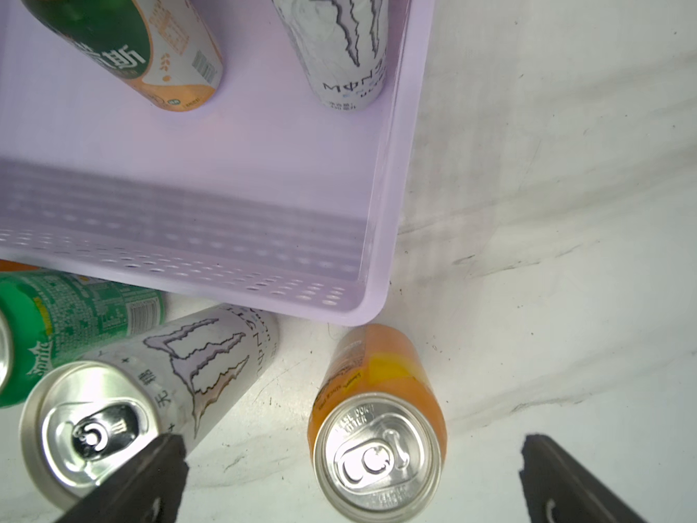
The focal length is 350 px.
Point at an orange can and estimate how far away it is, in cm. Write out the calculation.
Location: (378, 424)
Endpoints: (309, 444), (440, 408)
Size in pixels = sqrt((440 - 309)^2 + (444 - 408)^2) = 136 px
Physical size ≈ 5.9 cm
Distance from the camera = focal length * physical size / size in pixels = 350 * 5.9 / 136 = 15.2 cm
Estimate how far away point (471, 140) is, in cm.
25.3
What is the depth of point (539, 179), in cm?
25.0
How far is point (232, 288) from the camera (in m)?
0.19
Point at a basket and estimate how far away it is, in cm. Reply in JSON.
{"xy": [239, 200], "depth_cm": 26.6}
